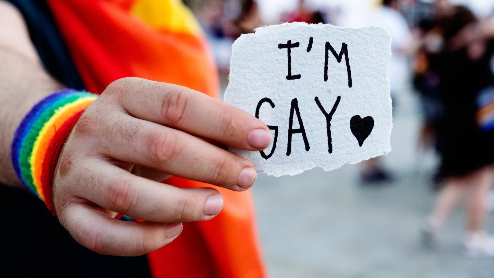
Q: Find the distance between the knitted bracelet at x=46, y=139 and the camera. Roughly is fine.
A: I'd estimate 34 centimeters.
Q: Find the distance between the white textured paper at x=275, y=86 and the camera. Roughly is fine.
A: I'd estimate 34 centimeters.
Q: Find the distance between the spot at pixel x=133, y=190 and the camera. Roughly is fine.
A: I'd estimate 30 centimeters.
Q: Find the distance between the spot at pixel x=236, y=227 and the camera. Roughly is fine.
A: I'd estimate 42 centimeters.
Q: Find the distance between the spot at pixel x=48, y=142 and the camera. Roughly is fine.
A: I'd estimate 34 centimeters.
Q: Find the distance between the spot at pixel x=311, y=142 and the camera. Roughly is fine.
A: I'd estimate 34 centimeters.
